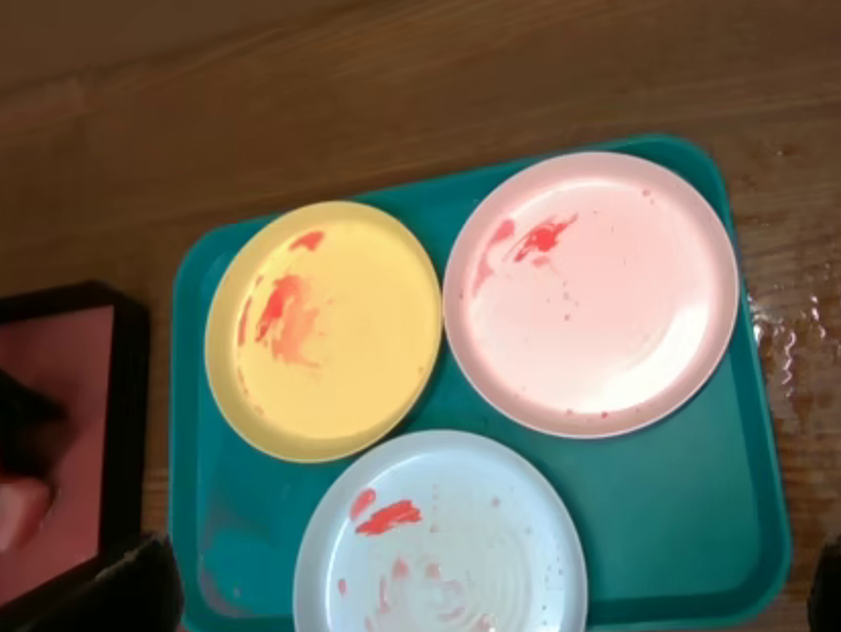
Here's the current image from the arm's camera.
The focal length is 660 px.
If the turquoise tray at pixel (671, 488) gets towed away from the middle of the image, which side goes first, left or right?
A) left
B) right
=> B)
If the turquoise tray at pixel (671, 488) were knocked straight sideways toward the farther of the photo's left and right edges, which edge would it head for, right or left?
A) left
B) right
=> A)
